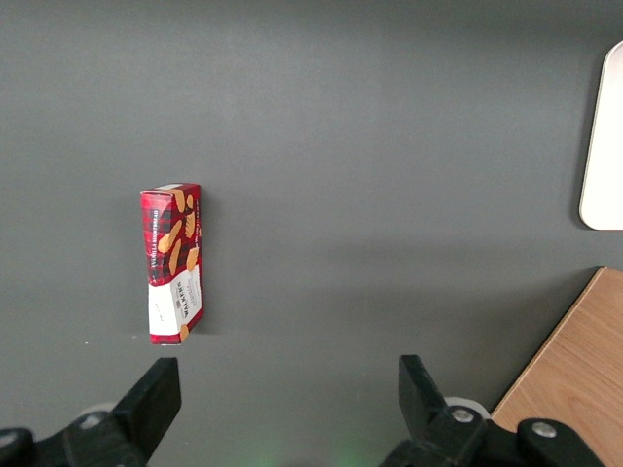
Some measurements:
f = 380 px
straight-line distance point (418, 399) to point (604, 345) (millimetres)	531
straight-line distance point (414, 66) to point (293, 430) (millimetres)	591
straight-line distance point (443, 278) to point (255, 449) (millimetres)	427
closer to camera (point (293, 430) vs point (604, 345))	point (604, 345)
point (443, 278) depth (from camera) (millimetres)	570
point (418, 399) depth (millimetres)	114
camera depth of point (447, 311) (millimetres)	584
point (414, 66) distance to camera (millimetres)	495
